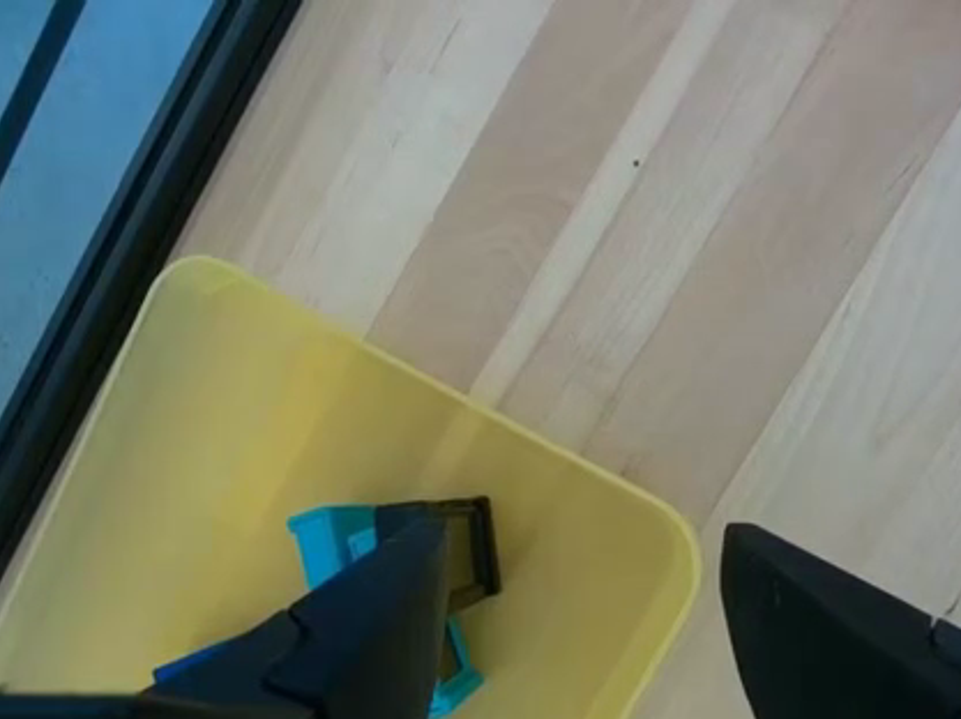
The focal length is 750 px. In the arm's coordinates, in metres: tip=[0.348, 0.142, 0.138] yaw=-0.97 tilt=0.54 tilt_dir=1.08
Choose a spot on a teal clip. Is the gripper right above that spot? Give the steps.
Teal clip: pixel (326, 540)
Going straight down, the gripper lands at: (661, 532)
Error right in the image ≈ -0.105 m
Error up in the image ≈ -0.002 m
Image right, in the arm's axes = (cos(yaw), sin(yaw)) = (cos(-0.97), sin(-0.97)) = (0.565, -0.825)
Image up, in the arm's axes = (-sin(yaw), cos(yaw)) = (0.825, 0.565)
Move = error right × image right + error up × image up = -0.105 × (0.565, -0.825) + (-0.002) × (0.825, 0.565) = (-0.061, 0.085) m
Target = tip + move = (0.348, 0.142) + (-0.061, 0.085) = (0.287, 0.227) m
Distance to move = √((-0.061)² + 0.085²) = 0.105 m
Lined up (within 0.02 m)? 0.105 ≥ 0.02, so no
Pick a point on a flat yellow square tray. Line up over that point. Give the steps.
Flat yellow square tray: pixel (220, 427)
Going straight down, the gripper lands at: (661, 532)
Error right in the image ≈ -0.172 m
Error up in the image ≈ 0.041 m
Image right, in the arm's axes = (cos(yaw), sin(yaw)) = (cos(-0.97), sin(-0.97)) = (0.565, -0.825)
Image up, in the arm's axes = (-sin(yaw), cos(yaw)) = (0.825, 0.565)
Move = error right × image right + error up × image up = -0.172 × (0.565, -0.825) + 0.041 × (0.825, 0.565) = (-0.063, 0.165) m
Target = tip + move = (0.348, 0.142) + (-0.063, 0.165) = (0.285, 0.307) m
Distance to move = √((-0.063)² + 0.165²) = 0.177 m
Already lined up (within 0.02 m)? 0.177 ≥ 0.02, so no
